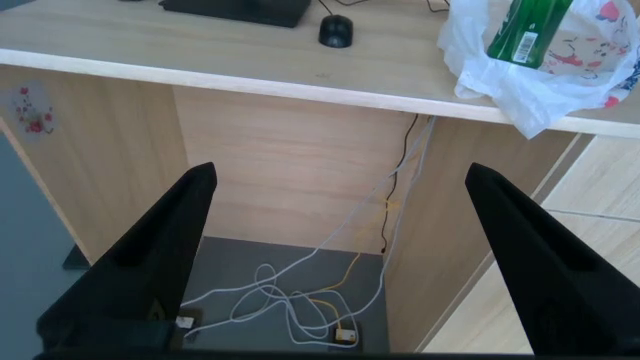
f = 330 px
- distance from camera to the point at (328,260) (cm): 123.1
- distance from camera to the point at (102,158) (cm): 62.7
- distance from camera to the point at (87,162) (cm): 59.1
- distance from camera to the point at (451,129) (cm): 74.9
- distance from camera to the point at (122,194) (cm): 71.1
